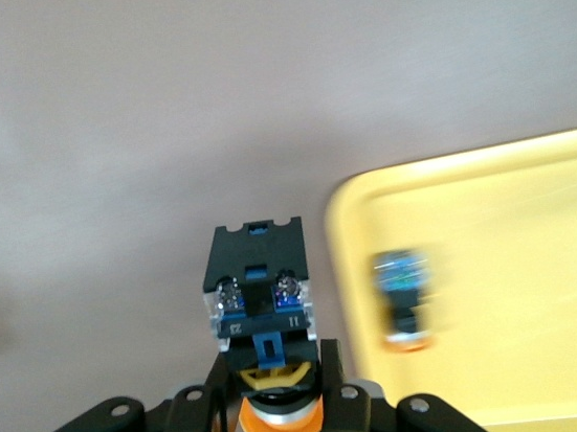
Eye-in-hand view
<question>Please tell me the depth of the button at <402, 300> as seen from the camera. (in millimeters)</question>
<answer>304</answer>
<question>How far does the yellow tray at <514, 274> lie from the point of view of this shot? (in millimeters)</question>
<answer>312</answer>
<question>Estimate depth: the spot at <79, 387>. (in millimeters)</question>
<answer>412</answer>
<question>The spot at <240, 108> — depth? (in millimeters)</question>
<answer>320</answer>
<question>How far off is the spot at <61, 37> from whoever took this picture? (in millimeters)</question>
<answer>333</answer>
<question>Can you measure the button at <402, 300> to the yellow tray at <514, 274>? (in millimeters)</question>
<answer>95</answer>
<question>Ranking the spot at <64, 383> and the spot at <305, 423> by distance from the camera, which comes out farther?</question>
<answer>spot at <64, 383></answer>
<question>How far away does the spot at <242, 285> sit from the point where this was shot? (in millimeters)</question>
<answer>113</answer>
